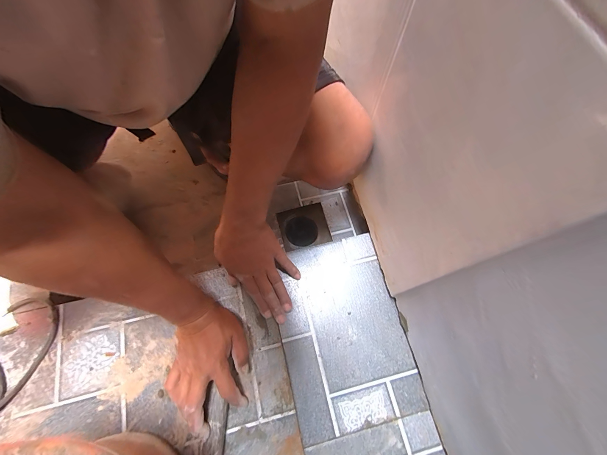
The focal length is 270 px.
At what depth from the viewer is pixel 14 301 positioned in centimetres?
46.7

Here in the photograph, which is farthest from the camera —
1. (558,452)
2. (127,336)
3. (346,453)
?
(127,336)

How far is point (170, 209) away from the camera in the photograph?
2.107ft

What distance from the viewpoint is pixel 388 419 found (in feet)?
1.42

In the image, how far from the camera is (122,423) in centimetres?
41.4

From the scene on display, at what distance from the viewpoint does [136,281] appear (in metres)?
0.31

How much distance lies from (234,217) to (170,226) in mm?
325

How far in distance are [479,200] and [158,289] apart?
0.37m

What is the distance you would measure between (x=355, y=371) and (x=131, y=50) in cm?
49.8

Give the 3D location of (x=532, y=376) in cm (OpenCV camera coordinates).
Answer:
(19.4, 12.6, 22.9)

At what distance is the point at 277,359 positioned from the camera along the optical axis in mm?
457

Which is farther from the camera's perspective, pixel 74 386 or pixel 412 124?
pixel 74 386

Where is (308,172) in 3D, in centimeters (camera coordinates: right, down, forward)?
(0.7, -8.4, 40.9)

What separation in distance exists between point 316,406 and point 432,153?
41.1 centimetres

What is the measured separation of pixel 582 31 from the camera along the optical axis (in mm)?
142

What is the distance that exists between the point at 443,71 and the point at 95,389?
62.7cm

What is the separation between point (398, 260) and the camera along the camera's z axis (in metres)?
0.42

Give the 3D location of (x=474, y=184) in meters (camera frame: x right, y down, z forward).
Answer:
(0.153, -0.038, 0.241)

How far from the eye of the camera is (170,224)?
0.63m

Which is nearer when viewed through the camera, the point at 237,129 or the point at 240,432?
the point at 237,129

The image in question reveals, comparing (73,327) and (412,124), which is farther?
(73,327)

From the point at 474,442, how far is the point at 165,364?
45.1 centimetres

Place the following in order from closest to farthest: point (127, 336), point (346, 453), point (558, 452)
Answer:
point (558, 452)
point (346, 453)
point (127, 336)
